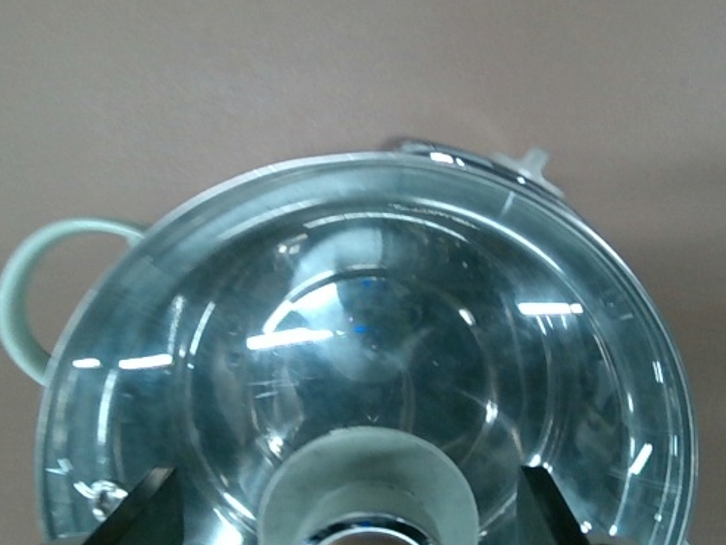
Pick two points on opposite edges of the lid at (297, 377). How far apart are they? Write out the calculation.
Physical size ≈ 22.9 cm
Edges: (51, 379), (682, 375)
Size in pixels = sqrt((682 - 51)^2 + (379 - 375)^2) = 631 px
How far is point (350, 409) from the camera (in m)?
0.274
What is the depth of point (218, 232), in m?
0.203
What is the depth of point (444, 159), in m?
0.201
